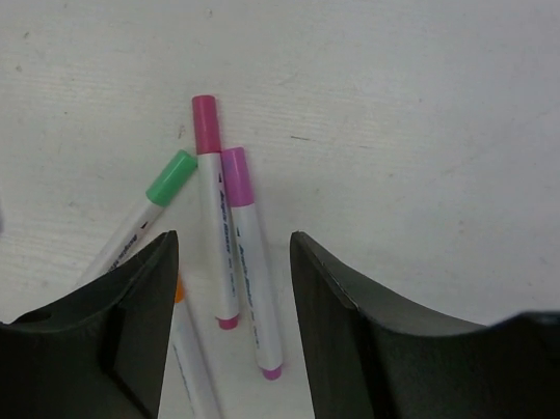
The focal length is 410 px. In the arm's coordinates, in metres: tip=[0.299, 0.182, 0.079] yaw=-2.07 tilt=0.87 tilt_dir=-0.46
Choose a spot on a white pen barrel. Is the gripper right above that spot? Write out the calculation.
White pen barrel: pixel (215, 212)
Going straight down, the gripper lands at: (241, 209)
Error right in the image: about -0.014 m
Error up in the image: about -0.002 m
Image right, in the arm's axes = (cos(yaw), sin(yaw)) = (cos(-2.07), sin(-2.07)) = (-0.479, -0.878)
Image up, in the arm's axes = (-sin(yaw), cos(yaw)) = (0.878, -0.479)
Move = error right * image right + error up * image up = -0.014 * (-0.479, -0.878) + (-0.002) * (0.878, -0.479) = (0.005, 0.013) m
Goal = tip + move = (0.299, 0.182) + (0.005, 0.013) = (0.304, 0.195) m
Length of the move = sqrt(0.005^2 + 0.013^2) = 0.014 m
Lined up (within 0.02 m)? 0.014 < 0.02, so yes
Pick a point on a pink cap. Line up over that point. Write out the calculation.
Pink cap: pixel (234, 162)
Going straight down, the gripper lands at: (241, 209)
Error right in the image: about -0.003 m
Error up in the image: about 0.025 m
Image right, in the arm's axes = (cos(yaw), sin(yaw)) = (cos(-2.07), sin(-2.07)) = (-0.479, -0.878)
Image up, in the arm's axes = (-sin(yaw), cos(yaw)) = (0.878, -0.479)
Move = error right * image right + error up * image up = -0.003 * (-0.479, -0.878) + 0.025 * (0.878, -0.479) = (0.023, -0.009) m
Goal = tip + move = (0.299, 0.182) + (0.023, -0.009) = (0.322, 0.173) m
Length of the move = sqrt(0.023^2 + (-0.009)^2) = 0.025 m
Lined up to begin with (within 0.02 m)? 0.025 >= 0.02, so no
